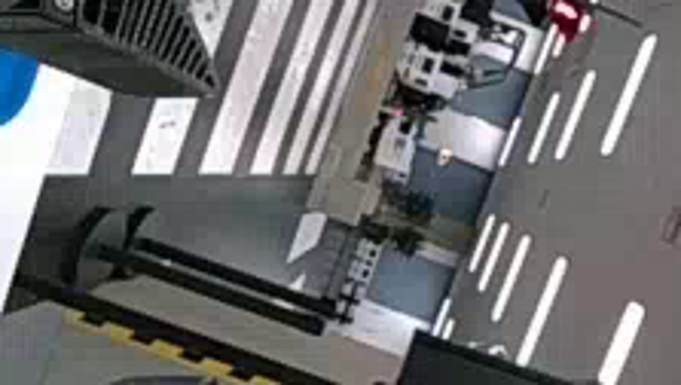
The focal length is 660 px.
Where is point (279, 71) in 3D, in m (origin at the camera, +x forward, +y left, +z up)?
(3.835, 0.322, 0.669)

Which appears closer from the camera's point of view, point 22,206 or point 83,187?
point 22,206

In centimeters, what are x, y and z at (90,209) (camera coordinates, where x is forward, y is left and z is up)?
(233.4, 81.4, -6.1)

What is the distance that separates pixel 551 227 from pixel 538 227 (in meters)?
0.702

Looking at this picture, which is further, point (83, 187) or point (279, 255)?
point (279, 255)

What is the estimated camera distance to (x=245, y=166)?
3.900 meters

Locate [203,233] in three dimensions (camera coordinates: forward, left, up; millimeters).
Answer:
(3583, 698, -221)

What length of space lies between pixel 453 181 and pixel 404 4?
5.086m

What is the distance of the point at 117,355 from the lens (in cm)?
238.9

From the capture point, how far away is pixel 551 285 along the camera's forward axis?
610.5cm

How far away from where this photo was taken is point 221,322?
2566 mm

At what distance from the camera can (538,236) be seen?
755.0 centimetres

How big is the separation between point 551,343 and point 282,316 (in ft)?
12.349

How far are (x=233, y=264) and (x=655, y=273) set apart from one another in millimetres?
2695

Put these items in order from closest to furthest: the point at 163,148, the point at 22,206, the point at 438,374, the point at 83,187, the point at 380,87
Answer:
1. the point at 22,206
2. the point at 438,374
3. the point at 83,187
4. the point at 163,148
5. the point at 380,87

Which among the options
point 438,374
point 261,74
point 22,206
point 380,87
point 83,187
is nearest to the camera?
point 22,206

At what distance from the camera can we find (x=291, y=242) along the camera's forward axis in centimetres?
608.3

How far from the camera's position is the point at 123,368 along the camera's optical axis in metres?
2.391

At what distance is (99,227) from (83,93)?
21.09 inches

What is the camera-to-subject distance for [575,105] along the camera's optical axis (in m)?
8.120

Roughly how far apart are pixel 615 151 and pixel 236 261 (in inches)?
137.59

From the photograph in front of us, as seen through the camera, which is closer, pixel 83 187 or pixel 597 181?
pixel 83 187

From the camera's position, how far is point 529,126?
10.722 meters
